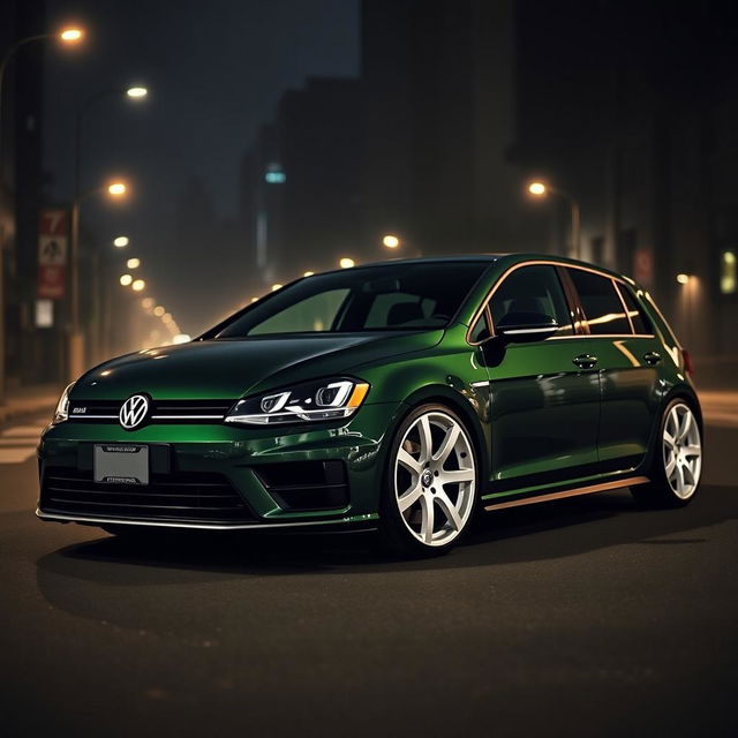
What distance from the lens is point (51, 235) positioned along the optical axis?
36.2 meters

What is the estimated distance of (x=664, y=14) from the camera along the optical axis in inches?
2717

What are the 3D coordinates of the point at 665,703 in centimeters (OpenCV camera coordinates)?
(93, 105, 463)

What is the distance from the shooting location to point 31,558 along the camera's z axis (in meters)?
7.76

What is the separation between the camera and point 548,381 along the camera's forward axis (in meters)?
8.50

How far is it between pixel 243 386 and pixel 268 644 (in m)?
1.95

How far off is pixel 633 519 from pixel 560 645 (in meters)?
3.93

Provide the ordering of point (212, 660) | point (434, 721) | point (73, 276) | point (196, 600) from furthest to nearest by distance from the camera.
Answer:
point (73, 276), point (196, 600), point (212, 660), point (434, 721)

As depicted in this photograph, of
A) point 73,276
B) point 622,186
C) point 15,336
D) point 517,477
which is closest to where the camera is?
point 517,477

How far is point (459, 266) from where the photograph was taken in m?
8.90

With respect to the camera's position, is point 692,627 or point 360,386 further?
point 360,386

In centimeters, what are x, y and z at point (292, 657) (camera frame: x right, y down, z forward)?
(-28, 104, 532)

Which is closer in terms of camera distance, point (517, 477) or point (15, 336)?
point (517, 477)

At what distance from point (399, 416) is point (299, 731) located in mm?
3163

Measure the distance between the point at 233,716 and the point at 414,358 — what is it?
3.41 metres

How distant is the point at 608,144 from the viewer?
74.9 metres

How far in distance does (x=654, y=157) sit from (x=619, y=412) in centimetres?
6034

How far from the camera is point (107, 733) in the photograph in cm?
433

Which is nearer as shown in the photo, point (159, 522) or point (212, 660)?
point (212, 660)

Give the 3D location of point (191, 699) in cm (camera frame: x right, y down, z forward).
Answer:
(-57, 106, 471)

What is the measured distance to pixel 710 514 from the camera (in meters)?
9.52

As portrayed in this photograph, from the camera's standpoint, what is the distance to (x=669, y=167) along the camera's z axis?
67.6 m

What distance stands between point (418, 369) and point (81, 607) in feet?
7.26
